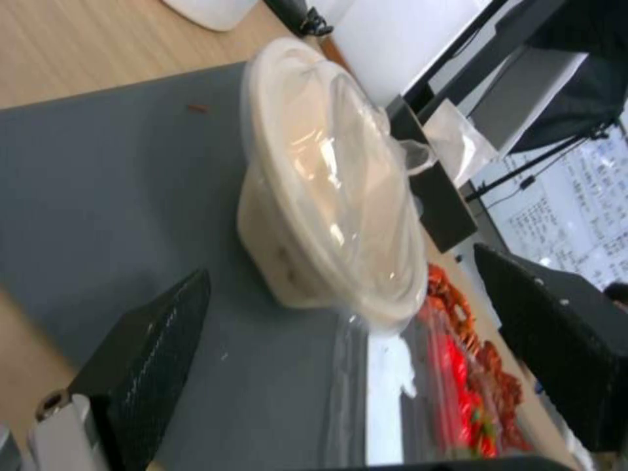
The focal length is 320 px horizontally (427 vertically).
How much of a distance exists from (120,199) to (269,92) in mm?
78

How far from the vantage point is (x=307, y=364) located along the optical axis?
18.9 cm

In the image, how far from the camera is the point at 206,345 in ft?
0.475

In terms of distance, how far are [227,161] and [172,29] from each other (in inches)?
3.86

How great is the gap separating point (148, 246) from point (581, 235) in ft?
9.496

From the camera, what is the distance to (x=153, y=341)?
0.267 feet

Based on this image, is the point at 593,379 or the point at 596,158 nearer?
the point at 593,379

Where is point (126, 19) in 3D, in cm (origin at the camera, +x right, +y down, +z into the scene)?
(-12.2, -10.8, 20.7)

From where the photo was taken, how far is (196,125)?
21.1 centimetres

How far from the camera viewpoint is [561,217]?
7.328 ft

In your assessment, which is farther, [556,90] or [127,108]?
[556,90]

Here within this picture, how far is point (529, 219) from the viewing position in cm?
228.5

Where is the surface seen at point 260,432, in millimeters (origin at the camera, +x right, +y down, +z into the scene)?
(-24, 67, 145)

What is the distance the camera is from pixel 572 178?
2.146m

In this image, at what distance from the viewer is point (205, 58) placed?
0.859 feet

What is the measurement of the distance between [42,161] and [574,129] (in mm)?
1498

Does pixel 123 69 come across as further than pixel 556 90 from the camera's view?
No
